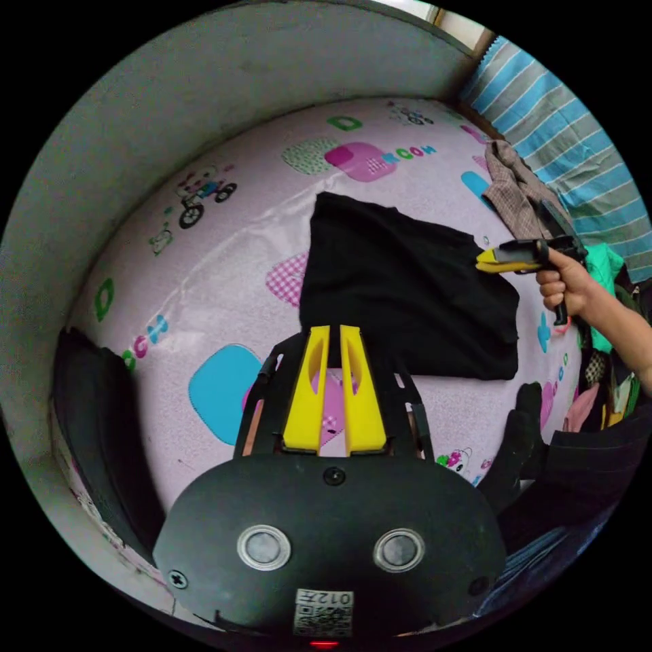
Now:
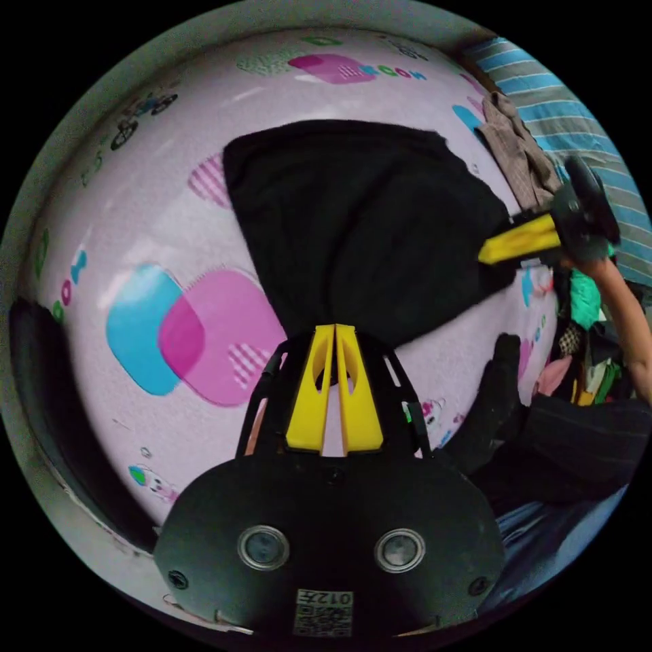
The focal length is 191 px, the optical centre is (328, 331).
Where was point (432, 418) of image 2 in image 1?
[460, 465]
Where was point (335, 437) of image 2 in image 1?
hidden
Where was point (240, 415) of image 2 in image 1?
hidden
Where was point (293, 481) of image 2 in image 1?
on the gripper
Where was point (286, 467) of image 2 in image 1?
on the gripper
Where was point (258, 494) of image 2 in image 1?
on the gripper
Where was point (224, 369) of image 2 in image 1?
hidden
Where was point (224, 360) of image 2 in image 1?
hidden
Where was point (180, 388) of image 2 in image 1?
hidden
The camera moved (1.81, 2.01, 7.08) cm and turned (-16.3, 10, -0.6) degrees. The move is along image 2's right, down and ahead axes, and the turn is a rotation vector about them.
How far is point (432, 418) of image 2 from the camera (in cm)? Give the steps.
In image 1: (460, 465)
Lens distortion: too large to triangulate
Depth by eye: about 25.0 cm
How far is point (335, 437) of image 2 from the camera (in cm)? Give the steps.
In image 1: hidden, so can't triangulate
Depth by eye: about 21.5 cm
